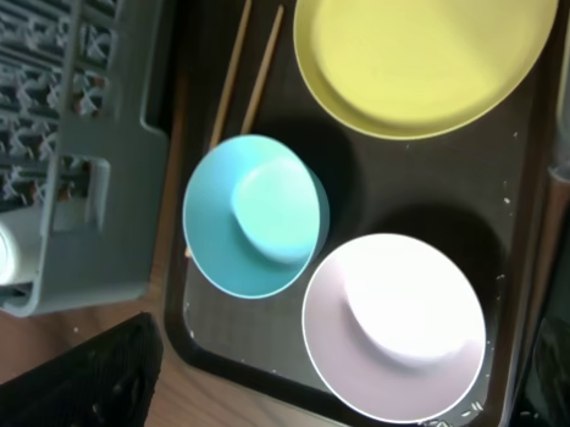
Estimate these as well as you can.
Measured point to point, the light blue bowl @ <255, 199> and the yellow plate @ <415, 55> are 17.3 cm apart.
The estimated width of the light blue bowl @ <255, 199> is 11.6 cm.
Of the pair the light blue bowl @ <255, 199> and the yellow plate @ <415, 55>, the one farther out is the light blue bowl.
